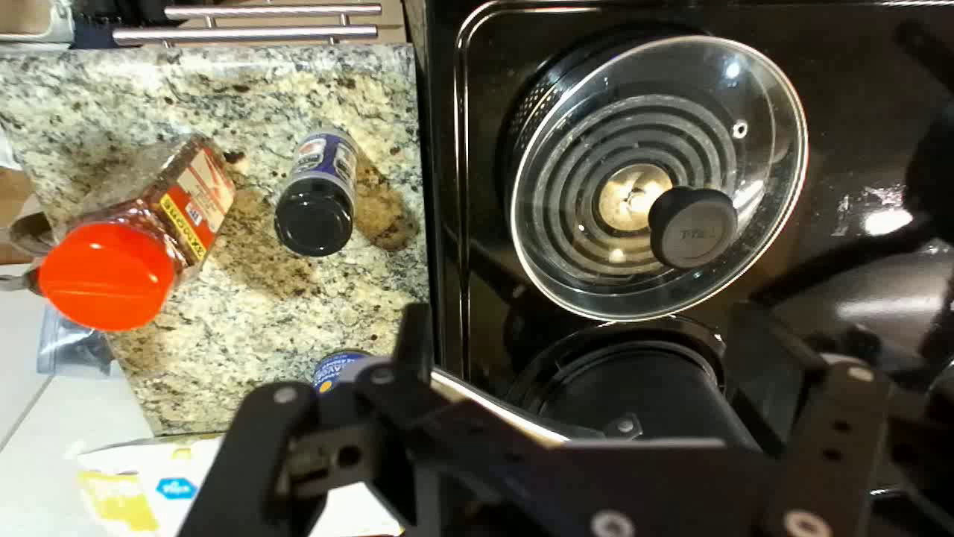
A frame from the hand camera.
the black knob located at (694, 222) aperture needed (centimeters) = 5.0
